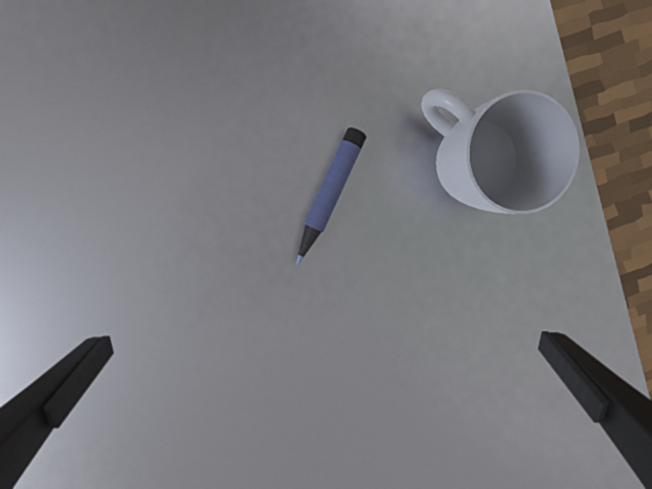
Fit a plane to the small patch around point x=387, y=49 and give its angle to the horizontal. 0°
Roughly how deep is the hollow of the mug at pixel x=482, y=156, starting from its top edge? 54 millimetres
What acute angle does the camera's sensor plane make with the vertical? 80°
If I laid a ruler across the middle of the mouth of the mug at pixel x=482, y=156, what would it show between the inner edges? 69 millimetres
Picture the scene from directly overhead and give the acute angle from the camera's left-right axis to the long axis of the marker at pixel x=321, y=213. 65°
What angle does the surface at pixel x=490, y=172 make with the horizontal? 0°
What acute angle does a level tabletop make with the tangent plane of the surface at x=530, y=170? 81°
